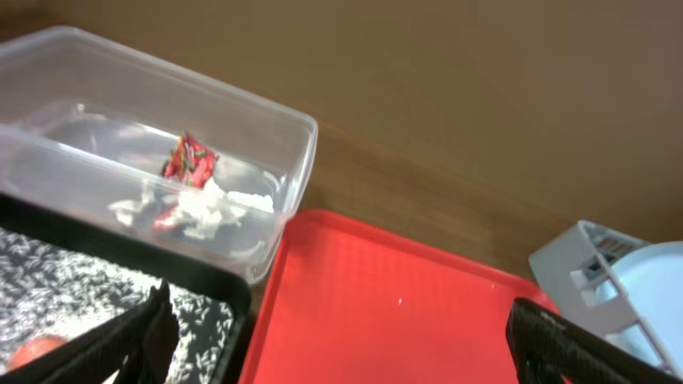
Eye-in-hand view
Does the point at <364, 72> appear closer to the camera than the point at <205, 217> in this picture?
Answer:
No
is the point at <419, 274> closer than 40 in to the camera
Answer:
Yes
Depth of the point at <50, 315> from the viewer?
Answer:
11.0 in
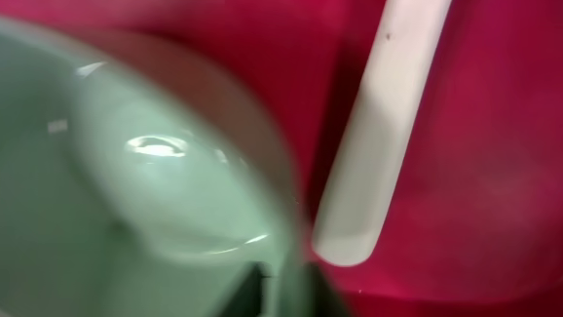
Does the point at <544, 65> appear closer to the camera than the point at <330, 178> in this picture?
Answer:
Yes
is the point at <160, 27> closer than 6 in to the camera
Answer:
Yes
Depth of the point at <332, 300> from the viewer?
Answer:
2.6 in
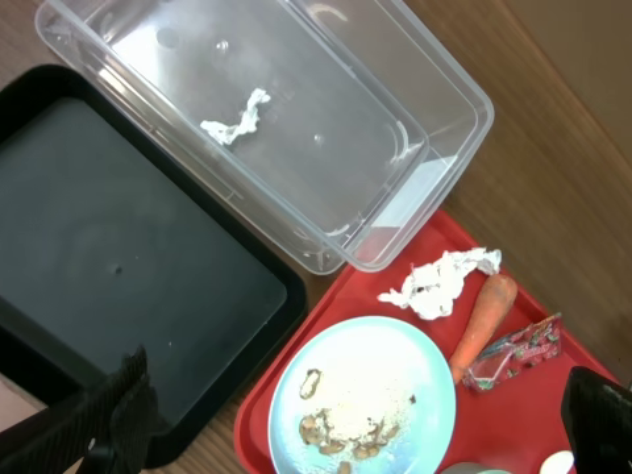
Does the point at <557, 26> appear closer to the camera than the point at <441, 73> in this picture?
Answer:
No
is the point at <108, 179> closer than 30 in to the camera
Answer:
Yes
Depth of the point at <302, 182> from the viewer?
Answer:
16.1 in
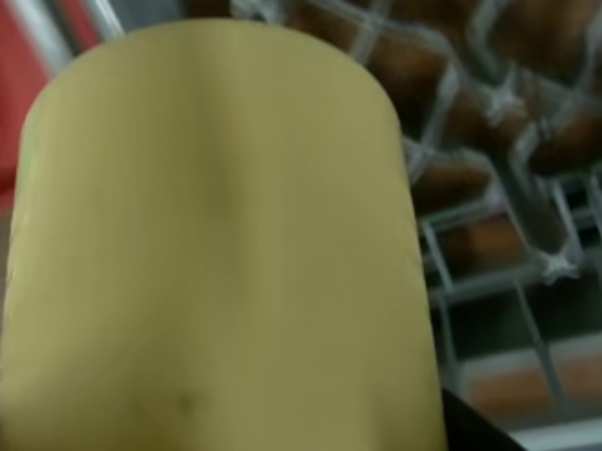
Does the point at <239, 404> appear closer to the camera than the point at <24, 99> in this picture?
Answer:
Yes
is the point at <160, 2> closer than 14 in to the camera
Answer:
Yes
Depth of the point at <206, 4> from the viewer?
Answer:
9.4 in
